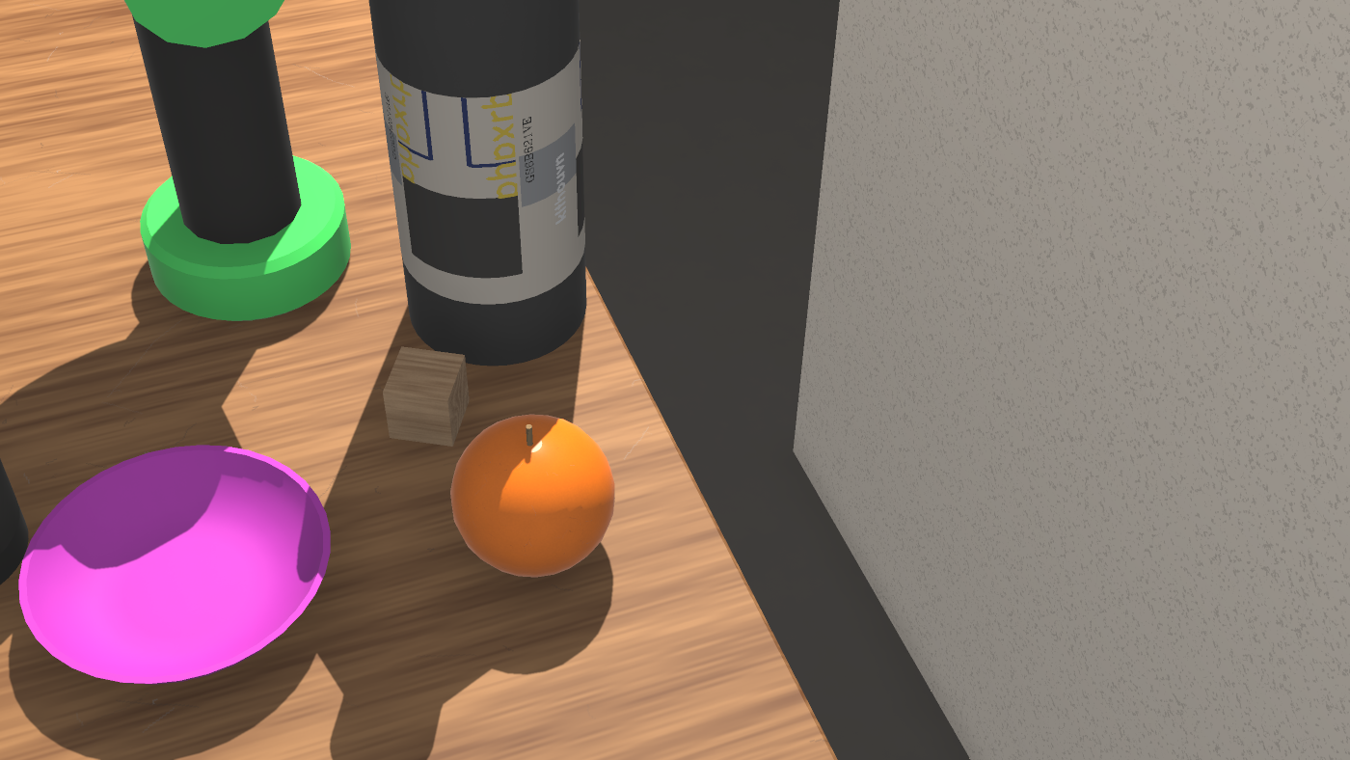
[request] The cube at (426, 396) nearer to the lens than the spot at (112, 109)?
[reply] yes
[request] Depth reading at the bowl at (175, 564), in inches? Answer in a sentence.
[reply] I'd say 27.3 inches.
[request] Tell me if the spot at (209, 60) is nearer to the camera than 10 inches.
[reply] no
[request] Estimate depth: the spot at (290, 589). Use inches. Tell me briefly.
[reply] About 26.7 inches from the camera.
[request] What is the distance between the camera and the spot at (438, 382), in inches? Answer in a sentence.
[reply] I'd estimate 29.0 inches.
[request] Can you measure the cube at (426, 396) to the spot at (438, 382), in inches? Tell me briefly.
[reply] Estimated: 0.4 inches.
